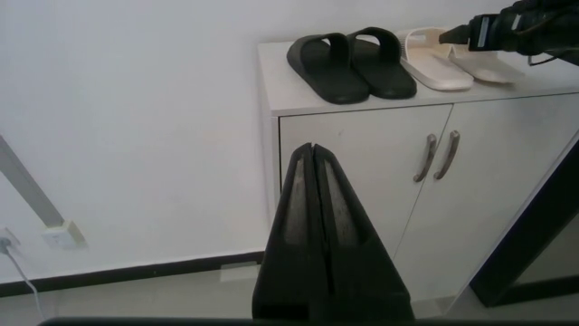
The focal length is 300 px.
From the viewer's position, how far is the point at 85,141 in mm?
715

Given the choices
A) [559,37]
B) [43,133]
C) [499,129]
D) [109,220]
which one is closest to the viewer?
[559,37]

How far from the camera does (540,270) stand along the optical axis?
934mm

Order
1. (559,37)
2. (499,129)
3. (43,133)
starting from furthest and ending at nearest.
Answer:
(43,133) > (499,129) > (559,37)

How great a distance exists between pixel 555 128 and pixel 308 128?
45.7 centimetres

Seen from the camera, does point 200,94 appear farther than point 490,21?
Yes

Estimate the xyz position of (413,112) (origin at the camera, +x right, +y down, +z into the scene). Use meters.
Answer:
(0.188, -0.080, 0.442)

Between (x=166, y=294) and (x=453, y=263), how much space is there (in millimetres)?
928

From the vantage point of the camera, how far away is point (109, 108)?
26.55 inches

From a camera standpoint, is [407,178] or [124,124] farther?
[124,124]

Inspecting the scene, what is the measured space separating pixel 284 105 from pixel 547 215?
2.454 feet

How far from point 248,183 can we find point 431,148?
0.54 m

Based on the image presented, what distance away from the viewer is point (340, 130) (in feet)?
1.43

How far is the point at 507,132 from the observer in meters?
0.50

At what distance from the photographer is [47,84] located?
24.49 inches

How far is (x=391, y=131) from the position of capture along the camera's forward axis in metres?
0.46

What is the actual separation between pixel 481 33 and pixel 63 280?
1338 mm

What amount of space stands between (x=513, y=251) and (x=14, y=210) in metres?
1.43

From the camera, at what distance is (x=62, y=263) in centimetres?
97.4

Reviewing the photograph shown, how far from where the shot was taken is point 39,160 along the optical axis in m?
0.73

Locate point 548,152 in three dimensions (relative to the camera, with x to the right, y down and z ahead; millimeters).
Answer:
(496, -25, 556)

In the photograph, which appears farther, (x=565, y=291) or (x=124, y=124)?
(x=565, y=291)

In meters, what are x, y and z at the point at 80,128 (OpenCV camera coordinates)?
(-0.490, -0.089, 0.692)
